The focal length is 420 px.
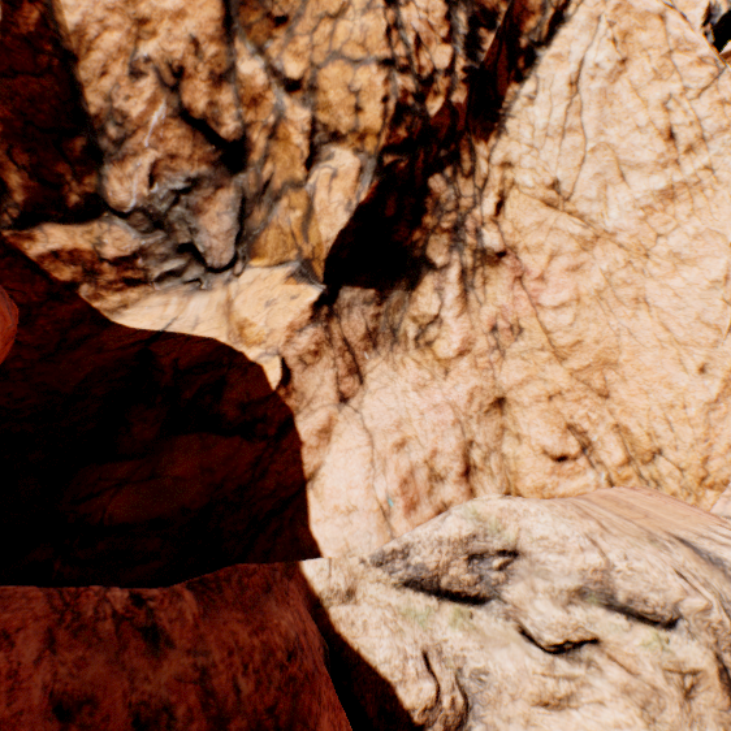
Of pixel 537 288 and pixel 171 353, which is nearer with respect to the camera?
pixel 171 353

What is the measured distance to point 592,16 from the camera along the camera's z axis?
13295 mm

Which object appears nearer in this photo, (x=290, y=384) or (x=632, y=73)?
(x=290, y=384)

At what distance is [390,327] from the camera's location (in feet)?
40.6

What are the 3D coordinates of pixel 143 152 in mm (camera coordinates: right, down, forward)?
(-6621, -6363, 12425)

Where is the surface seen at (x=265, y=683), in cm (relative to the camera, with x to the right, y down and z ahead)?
(-102, 326, 435)

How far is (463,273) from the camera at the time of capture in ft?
39.4

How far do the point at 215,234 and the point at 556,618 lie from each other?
1273 cm

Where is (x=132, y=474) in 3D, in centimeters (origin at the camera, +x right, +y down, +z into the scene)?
(-454, 211, 822)

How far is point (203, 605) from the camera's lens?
4.83 metres

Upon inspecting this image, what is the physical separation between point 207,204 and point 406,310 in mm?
6833

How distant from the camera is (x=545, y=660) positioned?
6.74 meters

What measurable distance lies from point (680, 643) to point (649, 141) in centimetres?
1441

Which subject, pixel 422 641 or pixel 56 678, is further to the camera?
pixel 422 641

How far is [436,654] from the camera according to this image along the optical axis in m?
6.82

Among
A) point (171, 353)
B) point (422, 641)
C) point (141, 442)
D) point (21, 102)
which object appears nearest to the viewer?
point (422, 641)

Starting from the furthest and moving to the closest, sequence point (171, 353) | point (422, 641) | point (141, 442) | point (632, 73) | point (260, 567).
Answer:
point (632, 73), point (171, 353), point (141, 442), point (422, 641), point (260, 567)

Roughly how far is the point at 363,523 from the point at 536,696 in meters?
3.84

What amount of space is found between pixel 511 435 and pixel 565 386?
2135 mm

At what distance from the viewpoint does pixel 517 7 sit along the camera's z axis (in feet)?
41.3

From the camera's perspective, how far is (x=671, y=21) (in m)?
13.7

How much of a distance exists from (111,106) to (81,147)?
1.51m

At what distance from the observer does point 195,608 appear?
4.76 metres
